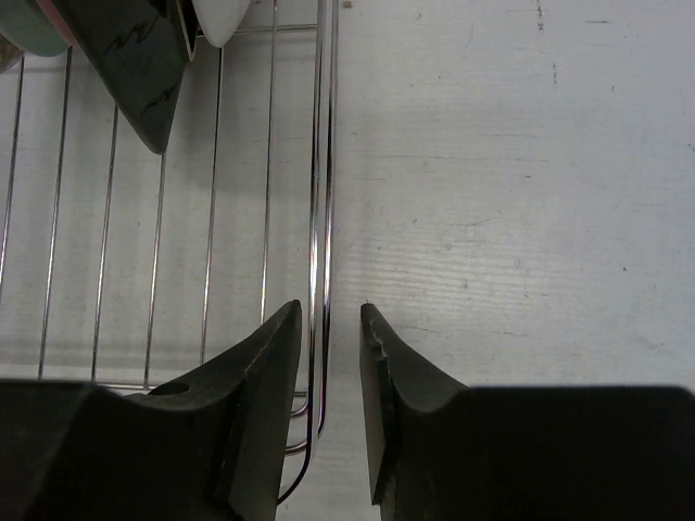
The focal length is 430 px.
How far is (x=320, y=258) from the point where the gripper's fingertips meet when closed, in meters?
0.090

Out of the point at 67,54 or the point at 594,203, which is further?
the point at 67,54

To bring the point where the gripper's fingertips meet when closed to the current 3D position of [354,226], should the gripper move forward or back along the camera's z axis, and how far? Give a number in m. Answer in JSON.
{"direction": "forward", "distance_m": 0.087}

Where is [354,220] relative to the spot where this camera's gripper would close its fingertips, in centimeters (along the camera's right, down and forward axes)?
(1.0, -4.2, 8.8)

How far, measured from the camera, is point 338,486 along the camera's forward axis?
0.221 m

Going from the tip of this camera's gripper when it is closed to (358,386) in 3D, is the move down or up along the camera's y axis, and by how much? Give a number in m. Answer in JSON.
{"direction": "down", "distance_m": 0.047}

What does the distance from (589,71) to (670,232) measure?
0.323 ft

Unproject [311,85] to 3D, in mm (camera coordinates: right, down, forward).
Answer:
(-22, -107, 249)

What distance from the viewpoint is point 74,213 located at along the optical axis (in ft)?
0.836

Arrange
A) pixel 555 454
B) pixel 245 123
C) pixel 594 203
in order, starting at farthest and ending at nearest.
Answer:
pixel 245 123, pixel 594 203, pixel 555 454

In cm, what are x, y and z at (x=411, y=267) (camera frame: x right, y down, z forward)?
(3.4, 0.0, 23.1)

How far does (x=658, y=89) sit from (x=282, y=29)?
0.215 m

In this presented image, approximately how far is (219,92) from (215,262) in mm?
101

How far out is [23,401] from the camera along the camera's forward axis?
3.3 cm

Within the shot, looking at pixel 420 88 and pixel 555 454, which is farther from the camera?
pixel 420 88

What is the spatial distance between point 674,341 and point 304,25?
10.54 inches

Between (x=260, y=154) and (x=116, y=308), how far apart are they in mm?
122

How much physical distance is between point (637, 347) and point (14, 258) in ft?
1.168

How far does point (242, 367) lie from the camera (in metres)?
0.088

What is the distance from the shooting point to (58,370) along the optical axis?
244 millimetres

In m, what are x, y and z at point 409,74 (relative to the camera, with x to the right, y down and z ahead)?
(0.036, -0.111, 0.244)

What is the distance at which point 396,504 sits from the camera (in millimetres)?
73

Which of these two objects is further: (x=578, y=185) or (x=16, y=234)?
(x=16, y=234)

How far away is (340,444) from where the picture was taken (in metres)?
0.224

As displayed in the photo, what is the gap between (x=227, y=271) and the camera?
0.789ft

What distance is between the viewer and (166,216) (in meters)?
0.248

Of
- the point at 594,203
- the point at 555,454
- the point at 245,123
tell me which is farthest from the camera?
the point at 245,123
